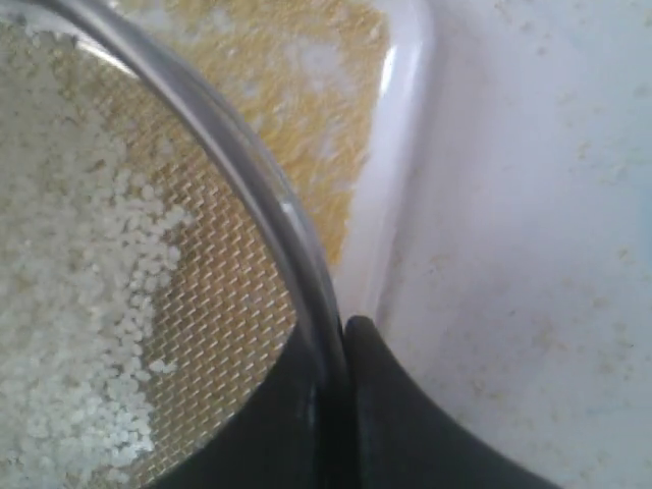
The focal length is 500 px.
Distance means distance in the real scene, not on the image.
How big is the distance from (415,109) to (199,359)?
0.11 metres

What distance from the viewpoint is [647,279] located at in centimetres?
18.7

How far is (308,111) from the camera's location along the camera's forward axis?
17.6 centimetres

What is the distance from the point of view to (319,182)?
0.18 meters

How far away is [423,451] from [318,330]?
0.04 m

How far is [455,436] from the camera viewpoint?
69 millimetres

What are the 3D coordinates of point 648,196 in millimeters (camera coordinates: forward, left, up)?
(182, -116, 10)

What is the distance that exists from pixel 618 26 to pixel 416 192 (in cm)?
8.9

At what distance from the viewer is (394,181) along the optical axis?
18.1 cm

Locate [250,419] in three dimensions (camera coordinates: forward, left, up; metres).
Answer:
(0.076, 0.011, -0.029)

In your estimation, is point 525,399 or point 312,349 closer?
point 312,349

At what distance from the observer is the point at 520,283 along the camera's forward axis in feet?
0.61

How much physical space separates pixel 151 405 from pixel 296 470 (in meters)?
0.09

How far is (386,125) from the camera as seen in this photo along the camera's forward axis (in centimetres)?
17.7

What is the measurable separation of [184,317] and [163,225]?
0.085ft

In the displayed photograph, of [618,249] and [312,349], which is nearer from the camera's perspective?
[312,349]

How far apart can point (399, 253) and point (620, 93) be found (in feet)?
0.31

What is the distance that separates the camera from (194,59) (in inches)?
6.79

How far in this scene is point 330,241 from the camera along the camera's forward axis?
0.18 metres

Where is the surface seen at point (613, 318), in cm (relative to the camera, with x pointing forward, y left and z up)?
(18.9, -10.8, -3.6)

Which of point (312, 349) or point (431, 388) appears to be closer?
point (312, 349)
